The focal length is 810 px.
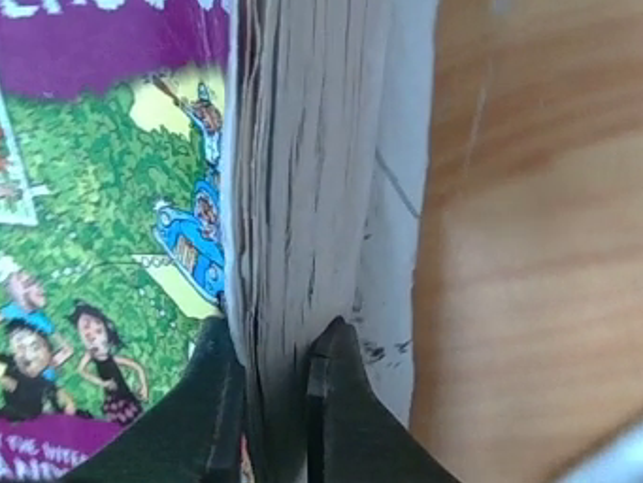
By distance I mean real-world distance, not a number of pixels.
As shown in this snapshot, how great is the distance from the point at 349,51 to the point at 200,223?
0.054 meters

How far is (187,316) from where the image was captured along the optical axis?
0.561ft

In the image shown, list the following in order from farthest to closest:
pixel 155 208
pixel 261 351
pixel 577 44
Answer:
pixel 155 208 → pixel 577 44 → pixel 261 351

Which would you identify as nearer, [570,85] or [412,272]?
[570,85]

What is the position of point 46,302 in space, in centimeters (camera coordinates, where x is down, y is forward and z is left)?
(1.4, 18.4, 6.3)

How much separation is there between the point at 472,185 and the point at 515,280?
22 millimetres

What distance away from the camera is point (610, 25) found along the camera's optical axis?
136mm

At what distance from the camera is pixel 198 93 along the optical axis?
0.148 meters

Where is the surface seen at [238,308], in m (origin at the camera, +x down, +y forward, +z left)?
(0.010, 0.118, 0.012)

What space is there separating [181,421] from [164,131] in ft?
0.244

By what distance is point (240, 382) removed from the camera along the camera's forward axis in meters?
0.110

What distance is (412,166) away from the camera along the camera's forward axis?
0.509 feet

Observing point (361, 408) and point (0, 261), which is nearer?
point (361, 408)

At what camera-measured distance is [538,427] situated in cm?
18.0

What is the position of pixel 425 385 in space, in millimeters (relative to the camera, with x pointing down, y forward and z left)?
(33, 186, -24)

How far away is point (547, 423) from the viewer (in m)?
0.179

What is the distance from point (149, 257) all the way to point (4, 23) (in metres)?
0.054

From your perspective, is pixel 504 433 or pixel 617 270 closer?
pixel 617 270

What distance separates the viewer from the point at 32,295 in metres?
0.184

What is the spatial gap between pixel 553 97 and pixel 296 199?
5.5cm

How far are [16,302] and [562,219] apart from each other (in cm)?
12.2

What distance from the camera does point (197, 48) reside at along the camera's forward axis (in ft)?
0.476

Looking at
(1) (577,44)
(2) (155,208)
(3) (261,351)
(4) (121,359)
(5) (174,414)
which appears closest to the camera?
(5) (174,414)
